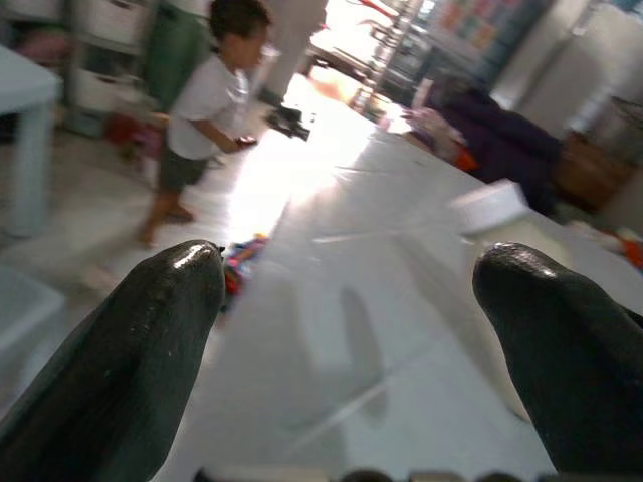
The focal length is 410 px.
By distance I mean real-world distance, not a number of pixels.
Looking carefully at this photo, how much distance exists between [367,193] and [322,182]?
0.188 ft

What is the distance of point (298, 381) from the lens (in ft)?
0.627

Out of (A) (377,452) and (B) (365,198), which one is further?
(B) (365,198)

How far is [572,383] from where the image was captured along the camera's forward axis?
69 mm

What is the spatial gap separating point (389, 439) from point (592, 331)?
0.144m

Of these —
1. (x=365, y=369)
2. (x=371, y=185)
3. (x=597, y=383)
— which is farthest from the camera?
(x=371, y=185)

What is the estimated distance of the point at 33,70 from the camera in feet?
2.941

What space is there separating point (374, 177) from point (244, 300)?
33.2 centimetres

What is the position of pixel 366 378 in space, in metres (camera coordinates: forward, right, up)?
(0.213, 0.022, -0.072)

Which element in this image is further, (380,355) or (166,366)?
(380,355)

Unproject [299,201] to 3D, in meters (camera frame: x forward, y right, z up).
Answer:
(0.369, -0.023, 0.036)

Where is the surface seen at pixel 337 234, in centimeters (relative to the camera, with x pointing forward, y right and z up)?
(33.5, 1.0, 0.5)

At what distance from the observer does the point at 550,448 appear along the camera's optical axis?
7.7 cm

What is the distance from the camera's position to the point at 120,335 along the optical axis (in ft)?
0.203

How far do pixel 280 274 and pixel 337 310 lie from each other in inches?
1.64

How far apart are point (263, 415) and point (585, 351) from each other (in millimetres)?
133

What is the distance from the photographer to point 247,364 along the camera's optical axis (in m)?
0.187

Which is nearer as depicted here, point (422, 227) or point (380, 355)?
point (380, 355)

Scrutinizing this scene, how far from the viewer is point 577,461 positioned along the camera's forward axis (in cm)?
6.9

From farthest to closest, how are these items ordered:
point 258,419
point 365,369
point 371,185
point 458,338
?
point 371,185 → point 458,338 → point 365,369 → point 258,419

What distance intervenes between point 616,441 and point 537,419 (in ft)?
0.058

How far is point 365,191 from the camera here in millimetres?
460

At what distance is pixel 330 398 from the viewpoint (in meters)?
0.192
